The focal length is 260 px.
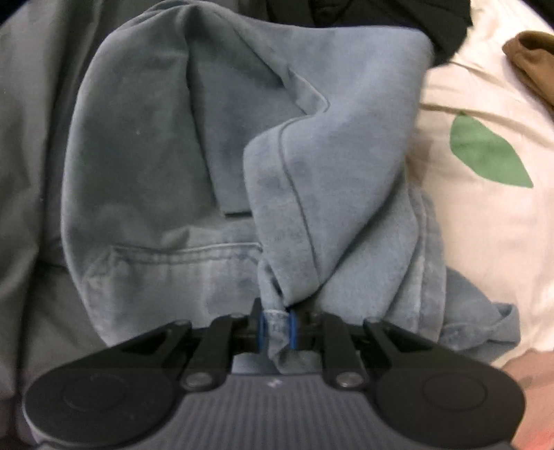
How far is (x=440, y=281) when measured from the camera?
0.114 m

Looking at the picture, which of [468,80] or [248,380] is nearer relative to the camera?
[248,380]

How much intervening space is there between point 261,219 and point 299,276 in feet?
0.101

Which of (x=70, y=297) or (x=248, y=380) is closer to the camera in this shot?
(x=248, y=380)

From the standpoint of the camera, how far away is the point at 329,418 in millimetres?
45

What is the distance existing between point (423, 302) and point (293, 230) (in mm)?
74

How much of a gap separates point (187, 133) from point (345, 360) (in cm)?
17.2

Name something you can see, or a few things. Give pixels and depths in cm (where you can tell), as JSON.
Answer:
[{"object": "white sheet", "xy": [484, 242], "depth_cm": 11.8}, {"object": "blue garment", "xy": [242, 166]}]

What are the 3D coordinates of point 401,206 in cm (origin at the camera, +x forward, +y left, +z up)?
(11.5, -6.2, 1.9)

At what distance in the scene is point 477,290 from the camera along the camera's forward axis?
11.4 centimetres

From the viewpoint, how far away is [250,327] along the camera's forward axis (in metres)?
0.100

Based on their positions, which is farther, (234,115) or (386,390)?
(234,115)

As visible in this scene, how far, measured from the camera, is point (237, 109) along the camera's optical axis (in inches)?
7.15

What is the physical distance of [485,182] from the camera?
0.123m

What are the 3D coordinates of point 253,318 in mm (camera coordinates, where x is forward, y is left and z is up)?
(107, 9, -31)

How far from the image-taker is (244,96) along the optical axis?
18.3 centimetres

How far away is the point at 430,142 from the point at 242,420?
0.198 metres

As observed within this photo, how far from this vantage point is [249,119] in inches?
7.23
